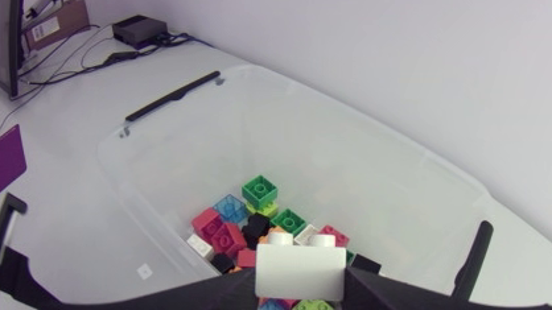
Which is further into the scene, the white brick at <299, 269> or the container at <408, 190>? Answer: the container
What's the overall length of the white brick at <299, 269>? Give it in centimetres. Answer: about 3.0 cm
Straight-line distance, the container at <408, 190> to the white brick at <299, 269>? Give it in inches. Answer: about 7.0 in
